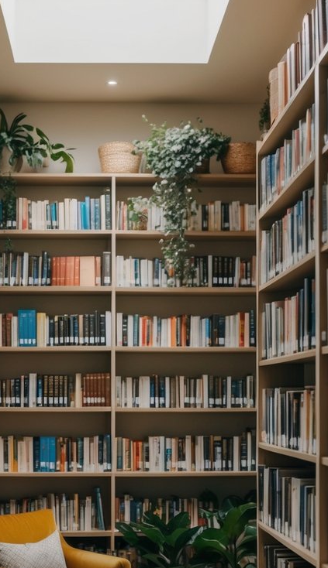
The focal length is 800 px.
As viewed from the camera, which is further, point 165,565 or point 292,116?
point 165,565

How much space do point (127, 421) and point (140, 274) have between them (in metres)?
0.95

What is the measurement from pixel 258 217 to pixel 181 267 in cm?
82

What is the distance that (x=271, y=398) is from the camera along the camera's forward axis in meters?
3.78

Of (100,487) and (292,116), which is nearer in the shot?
(292,116)

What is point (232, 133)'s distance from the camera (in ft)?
17.4

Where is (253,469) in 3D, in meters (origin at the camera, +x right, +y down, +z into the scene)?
(0.54, 1.12, 4.84)

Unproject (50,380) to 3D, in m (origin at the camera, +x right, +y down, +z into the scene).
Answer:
(-0.69, 0.58, 4.78)

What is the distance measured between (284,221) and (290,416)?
2.84 ft

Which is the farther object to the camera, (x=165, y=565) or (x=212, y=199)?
(x=212, y=199)

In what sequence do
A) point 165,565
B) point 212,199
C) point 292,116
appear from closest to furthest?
point 292,116
point 165,565
point 212,199

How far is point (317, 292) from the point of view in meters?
2.90

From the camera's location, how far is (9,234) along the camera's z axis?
15.9ft

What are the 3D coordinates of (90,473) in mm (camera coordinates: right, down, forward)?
(-435, 1127, 4681)

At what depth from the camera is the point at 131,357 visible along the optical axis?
16.8 feet

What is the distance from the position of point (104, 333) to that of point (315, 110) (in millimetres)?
2248

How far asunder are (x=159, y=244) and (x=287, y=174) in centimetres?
170

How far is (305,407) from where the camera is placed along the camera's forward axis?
318 centimetres

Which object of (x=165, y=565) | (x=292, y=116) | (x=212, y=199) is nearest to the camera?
(x=292, y=116)

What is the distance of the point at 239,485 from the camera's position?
5072 mm

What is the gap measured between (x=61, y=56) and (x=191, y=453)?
95.6 inches

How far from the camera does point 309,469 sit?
355 centimetres

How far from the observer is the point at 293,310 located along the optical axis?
340cm
